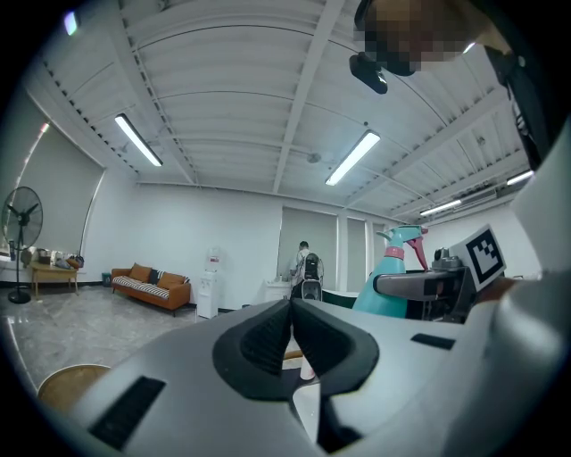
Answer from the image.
Out of point <398, 216> and point <167, 279>, the one further from the camera is point <398, 216>.
Out of point <295, 228> and point <219, 257>, the one further from the camera is point <295, 228>.
Out of point <185, 126> and point <238, 206>, the one further from the camera is point <238, 206>.
Relative to the camera, point <373, 133> sits at a depth of 1.1 m.
The actual distance between point <398, 216> and point <185, 126> is close to 5.6 m.
